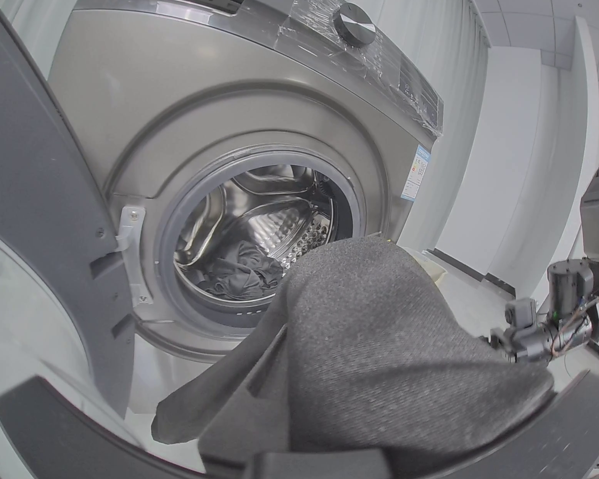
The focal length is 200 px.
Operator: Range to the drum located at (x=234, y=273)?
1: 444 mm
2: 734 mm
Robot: 1: 444 mm
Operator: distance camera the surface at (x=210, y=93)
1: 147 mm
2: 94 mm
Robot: 1: 147 mm
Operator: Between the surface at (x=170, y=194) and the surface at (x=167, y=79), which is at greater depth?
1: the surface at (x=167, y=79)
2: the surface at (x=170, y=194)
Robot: 2: the surface at (x=170, y=194)
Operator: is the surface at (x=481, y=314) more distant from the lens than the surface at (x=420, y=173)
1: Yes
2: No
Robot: 1: Yes
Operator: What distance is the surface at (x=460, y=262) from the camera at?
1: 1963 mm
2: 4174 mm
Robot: 1: 1963 mm
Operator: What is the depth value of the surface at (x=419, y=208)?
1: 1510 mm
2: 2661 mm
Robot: 1: 1510 mm
